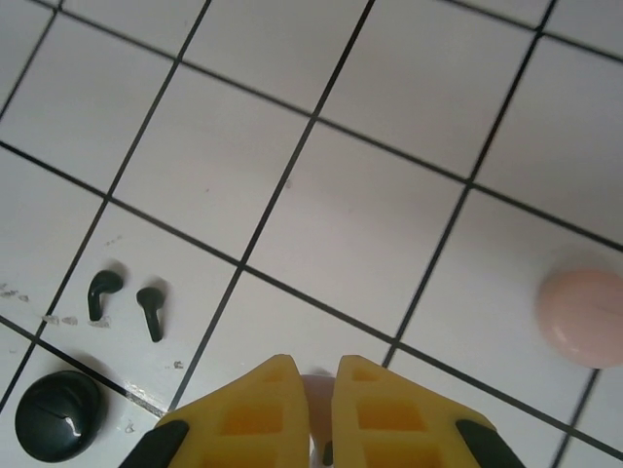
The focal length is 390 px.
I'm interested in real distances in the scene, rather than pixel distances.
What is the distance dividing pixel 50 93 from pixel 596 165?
34.5 cm

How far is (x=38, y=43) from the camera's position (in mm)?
264

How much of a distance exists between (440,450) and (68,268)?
0.256m

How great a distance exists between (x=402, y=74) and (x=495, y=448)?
0.723ft

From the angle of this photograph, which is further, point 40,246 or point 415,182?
point 40,246

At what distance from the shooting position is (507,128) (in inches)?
8.69

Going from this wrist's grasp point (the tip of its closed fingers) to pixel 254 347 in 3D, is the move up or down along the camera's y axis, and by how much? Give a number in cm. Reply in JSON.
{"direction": "down", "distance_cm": 2.9}

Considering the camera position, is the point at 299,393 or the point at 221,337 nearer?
the point at 299,393

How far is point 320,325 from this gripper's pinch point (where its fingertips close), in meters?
0.129

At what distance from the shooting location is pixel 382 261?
22.1 centimetres

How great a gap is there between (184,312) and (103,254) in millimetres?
65

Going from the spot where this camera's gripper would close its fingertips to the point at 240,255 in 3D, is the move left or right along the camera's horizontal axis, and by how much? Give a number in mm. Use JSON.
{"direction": "left", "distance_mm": 44}

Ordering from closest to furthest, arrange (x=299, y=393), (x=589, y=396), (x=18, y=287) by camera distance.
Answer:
(x=299, y=393) < (x=589, y=396) < (x=18, y=287)

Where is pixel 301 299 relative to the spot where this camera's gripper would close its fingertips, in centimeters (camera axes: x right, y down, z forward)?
(-0.8, 0.2, 13.1)

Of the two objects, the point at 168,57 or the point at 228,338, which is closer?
the point at 228,338

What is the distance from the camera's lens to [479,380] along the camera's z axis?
0.208 metres

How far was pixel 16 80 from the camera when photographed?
0.263 metres

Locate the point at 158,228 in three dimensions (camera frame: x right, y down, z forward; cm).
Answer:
(-9.6, -0.6, 23.9)

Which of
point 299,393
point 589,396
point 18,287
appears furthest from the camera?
point 18,287

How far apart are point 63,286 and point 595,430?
317 millimetres

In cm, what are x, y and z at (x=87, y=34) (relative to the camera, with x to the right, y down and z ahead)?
(-15.3, -13.9, 26.0)

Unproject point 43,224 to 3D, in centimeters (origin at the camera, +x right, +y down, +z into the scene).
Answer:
(-17.5, -0.9, 24.9)

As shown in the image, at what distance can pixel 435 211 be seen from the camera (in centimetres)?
22.1

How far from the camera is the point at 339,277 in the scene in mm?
223

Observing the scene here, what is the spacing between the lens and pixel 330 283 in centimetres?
22.3

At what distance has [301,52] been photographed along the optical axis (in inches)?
9.47

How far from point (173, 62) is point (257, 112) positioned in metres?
0.068
